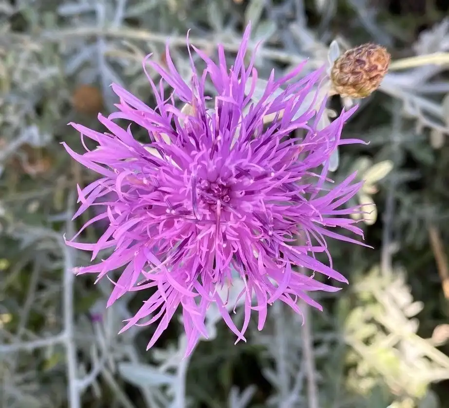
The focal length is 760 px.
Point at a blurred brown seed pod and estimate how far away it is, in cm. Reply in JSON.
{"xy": [360, 70], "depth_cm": 12.9}
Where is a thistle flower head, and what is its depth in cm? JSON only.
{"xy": [215, 195], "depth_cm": 12.6}
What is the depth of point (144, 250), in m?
0.122
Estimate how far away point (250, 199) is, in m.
0.125
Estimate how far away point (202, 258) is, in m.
0.125
